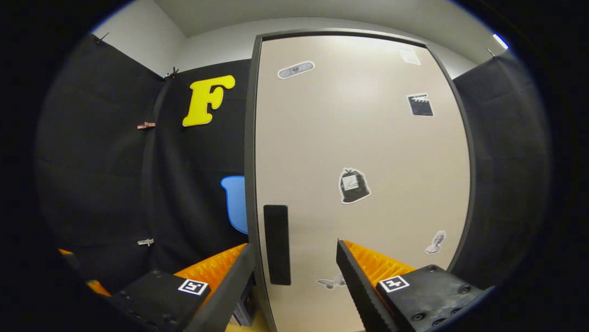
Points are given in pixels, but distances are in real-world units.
1. Based on this photo, what's the distance between the spot at pixel (433,138) and the spot at pixel (246,63)?
~1013 mm
2. between the spot at pixel (246,63) and the spot at pixel (254,143) which is further from camera
the spot at pixel (246,63)
3. Can you tell how far the spot at pixel (256,80) is from the camera?
~260 mm
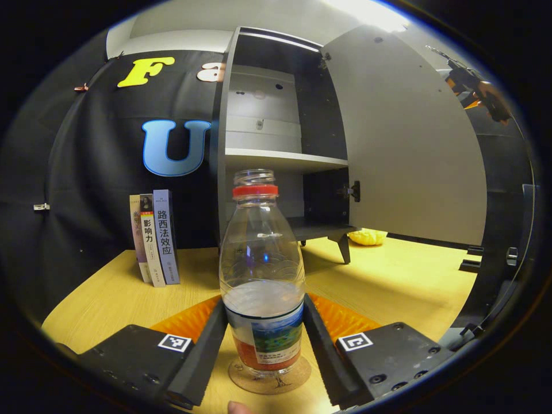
4. Based on this photo, what's the distance between the spot at pixel (169,232) and the spot at pixel (149,261)?
~96 mm
5. between the spot at pixel (137,295) and the spot at pixel (390,314) which is further from camera
the spot at pixel (137,295)
6. Can you tell how far the spot at pixel (169,232) is from the camera?
~362 mm
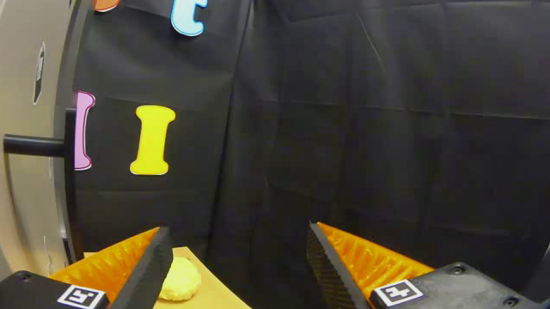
7. Based on this photo, what's the distance between the spot at pixel (227,275) and the spot at pixel (301,178)?
~813 mm
8. between the spot at pixel (137,145) and the spot at pixel (227,275) which is further from camera
the spot at pixel (227,275)
9. Can you tell how far the spot at pixel (407,94) is from the camera?
~692 mm
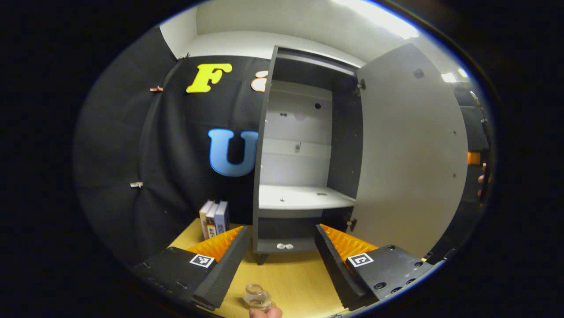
10. Based on this photo, what's the distance between the spot at pixel (337,218) and the spot at pixel (295,194)?
~230 mm
11. between the spot at pixel (304,233) and the spot at pixel (225,59) which is further from camera
the spot at pixel (225,59)
12. Can you tell how far the spot at pixel (222,157) is from the camera?
~743 mm
